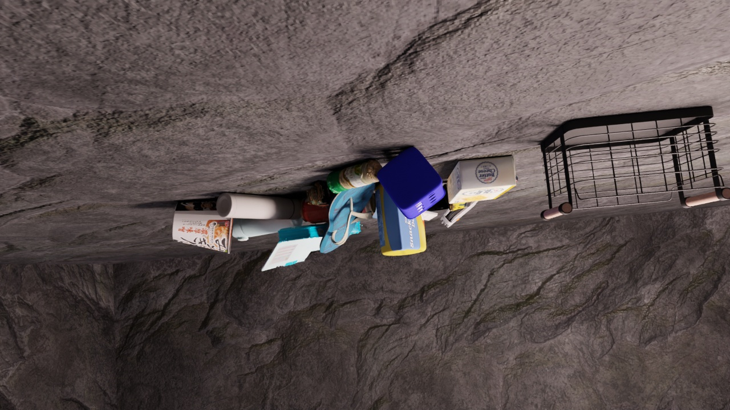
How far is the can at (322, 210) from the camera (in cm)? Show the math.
Edges: (301, 214), (374, 207)
Physical size parallel to the image plane: about 17.0 cm
Size in pixels = sqrt((374 - 301)^2 + (214 - 207)^2) = 73 px
Focal length: about 520 px
Distance = focal length * physical size / size in pixels = 520 * 17.0 / 73 = 121.1 cm
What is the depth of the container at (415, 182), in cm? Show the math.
Edges: (392, 158), (431, 207)
Physical size parallel to the image plane: about 10.3 cm
Size in pixels = sqrt((431 - 392)^2 + (207 - 158)^2) = 63 px
Distance = focal length * physical size / size in pixels = 520 * 10.3 / 63 = 85.0 cm
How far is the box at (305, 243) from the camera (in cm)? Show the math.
Edges: (262, 270), (360, 224)
Physical size parallel to the image plane: about 26.1 cm
Size in pixels = sqrt((360 - 262)^2 + (270 - 224)^2) = 108 px
Distance = focal length * physical size / size in pixels = 520 * 26.1 / 108 = 125.7 cm
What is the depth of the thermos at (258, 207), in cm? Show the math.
Edges: (216, 204), (301, 211)
Physical size parallel to the image plane: about 19.2 cm
Size in pixels = sqrt((301 - 216)^2 + (211 - 204)^2) = 85 px
Distance = focal length * physical size / size in pixels = 520 * 19.2 / 85 = 117.5 cm
